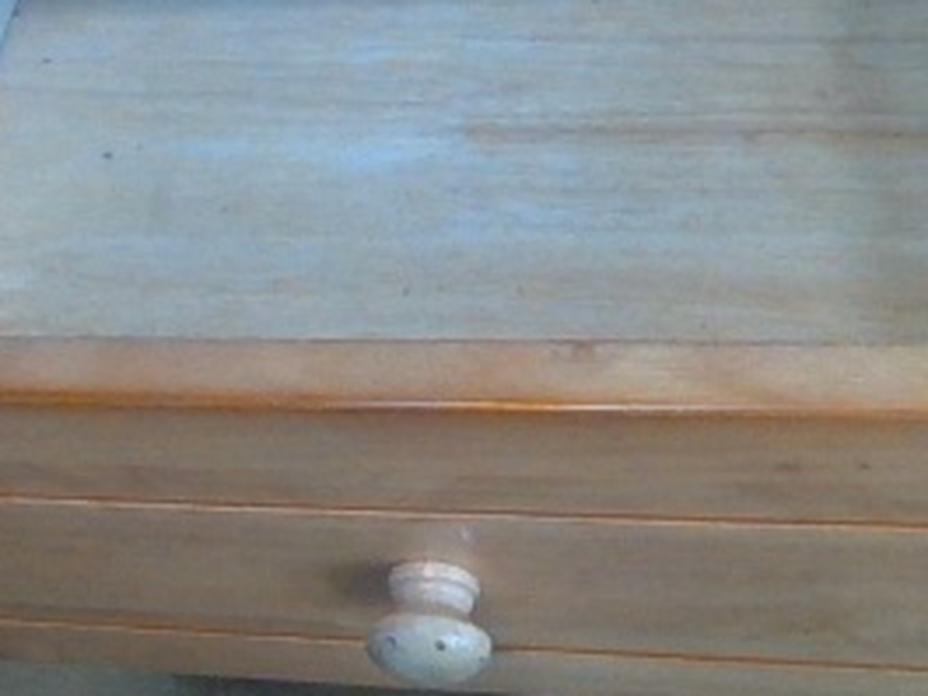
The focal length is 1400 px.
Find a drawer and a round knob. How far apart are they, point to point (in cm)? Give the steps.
Drawer: pixel (586, 183), depth ≈ 38.5 cm
Round knob: pixel (425, 641), depth ≈ 26.4 cm
Offset in the image plane ≈ 10.0 cm
Depth offset = 38.5 − 26.4 = 12.1 cm
Total distance = √(offset in the image plane² + depth offset²) = √(10.0² + 12.1²) = 15.7 cm
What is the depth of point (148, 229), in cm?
40.4
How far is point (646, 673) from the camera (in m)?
0.301
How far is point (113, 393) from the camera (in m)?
0.246
